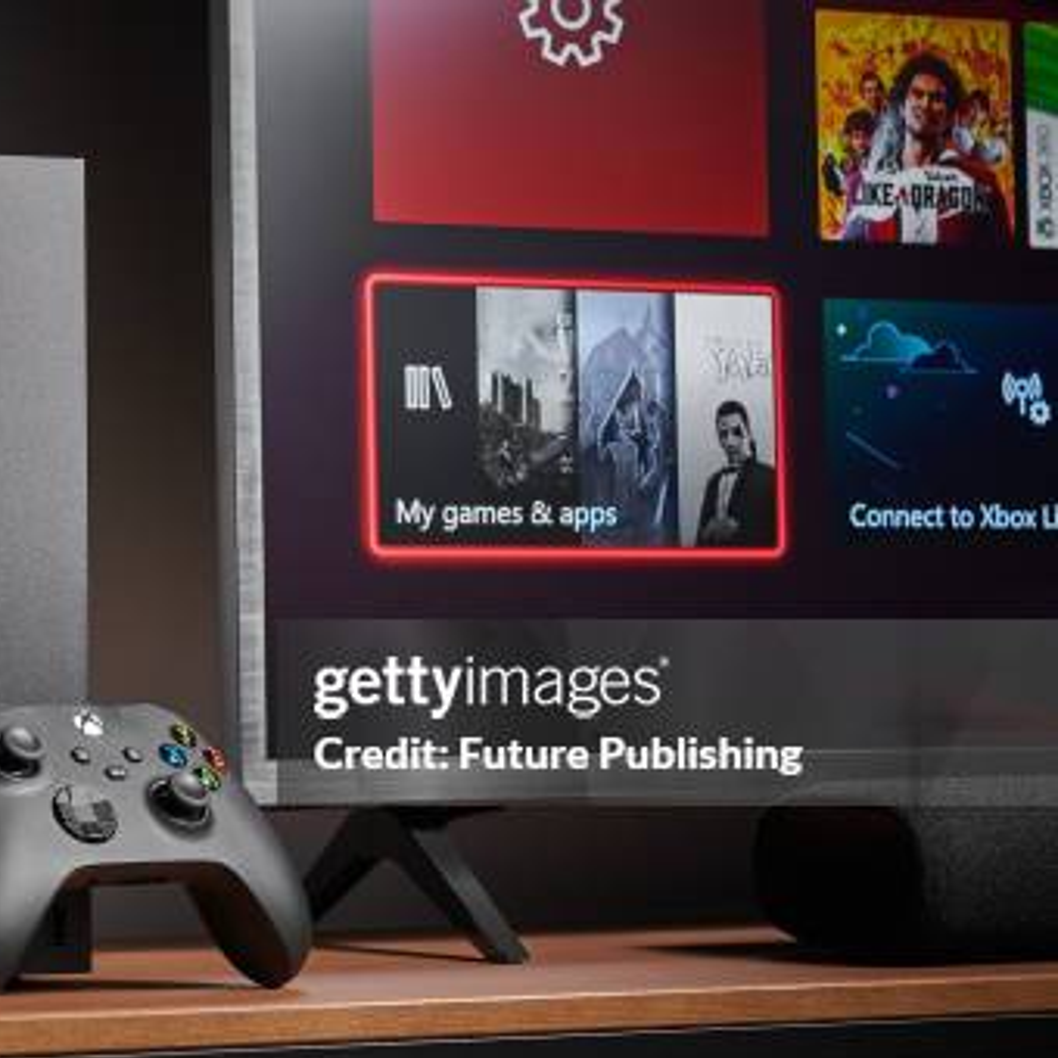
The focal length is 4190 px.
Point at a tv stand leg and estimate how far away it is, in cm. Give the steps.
Pixel: (421, 866)
Opposite edges: (337, 832), (527, 950)
Size in the image = √((527 − 337)² + (950 − 832)²) = 224 px
Real size ≈ 9.5 cm
Depth = focal length × real size / size in the image = 4190 × 9.5 / 224 = 177.7 cm
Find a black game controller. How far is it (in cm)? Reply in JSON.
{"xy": [98, 835], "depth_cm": 153.0}
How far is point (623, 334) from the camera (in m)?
1.79
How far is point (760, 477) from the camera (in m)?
1.80
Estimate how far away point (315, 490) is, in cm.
175.2
